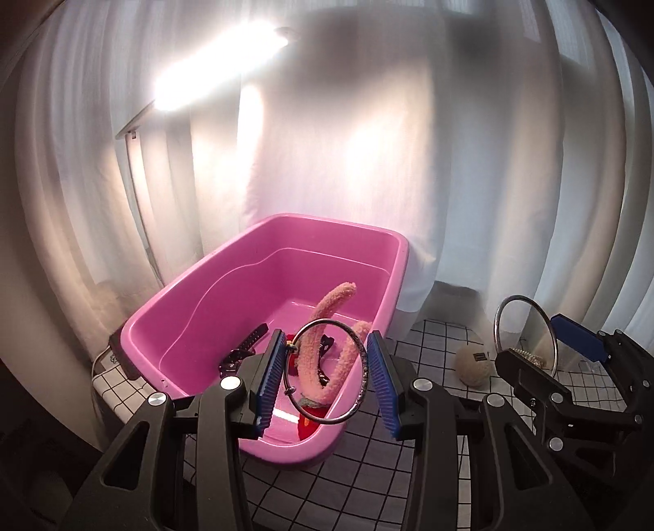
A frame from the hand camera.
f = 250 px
**Question:** The checked cloth at 442,339 closer than the pink tub at 229,262? Answer yes or no.
**Answer:** No

**Question:** What's the range from the camera to the dark watch at 245,347 in cm?
**Answer:** 39.1 centimeters

**Question:** Would you say the beige pompom at 474,366 or the point at 326,333 is farther from the camera?
**Answer:** The point at 326,333

**Question:** If I'm looking through this camera, how far away is the point at 376,229 in cm?
**Answer:** 38.3 centimeters

**Question:** Please tell me the depth of the point at 167,326 as seen from the camera. (in cm)
**Answer:** 25.5 centimeters

**Question:** Any idea how far the beige pompom at 474,366 is from the checked cloth at 442,339 in cm?
**Answer:** 10.2 centimeters

**Question:** Assess if the point at 394,124 is at a larger distance from the camera than the point at 466,263. Answer yes or no.
**Answer:** No

**Question:** What's the camera depth reading for the point at 518,125 in cm?
**Answer:** 22.4 centimeters

